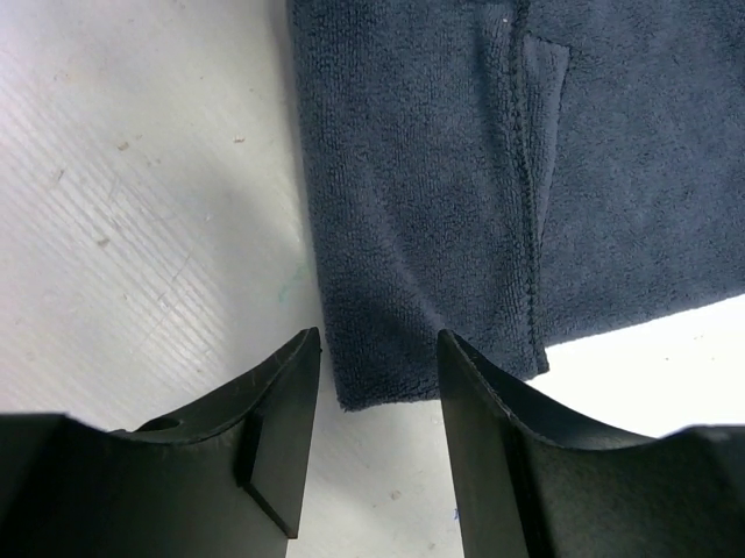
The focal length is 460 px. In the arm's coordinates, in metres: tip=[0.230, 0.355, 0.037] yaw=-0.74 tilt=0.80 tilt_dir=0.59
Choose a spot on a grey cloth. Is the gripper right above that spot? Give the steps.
Grey cloth: at (526, 169)
Spot straight below the gripper: (366, 330)
Offset right in the image ≈ 0.059 m
Offset up in the image ≈ 0.059 m
Image right, in the arm's axes = (cos(yaw), sin(yaw)) = (cos(-0.74), sin(-0.74)) = (0.738, -0.674)
Image up, in the arm's axes = (-sin(yaw), cos(yaw)) = (0.674, 0.738)
Move = offset right * image right + offset up * image up = 0.059 * (0.738, -0.674) + 0.059 * (0.674, 0.738) = (0.083, 0.004) m
New position = tip + move = (0.230, 0.355) + (0.083, 0.004) = (0.313, 0.359) m
Length of the move = sqrt(0.083^2 + 0.004^2) = 0.083 m
Lined up (within 0.02 m)? 0.083 >= 0.02, so no
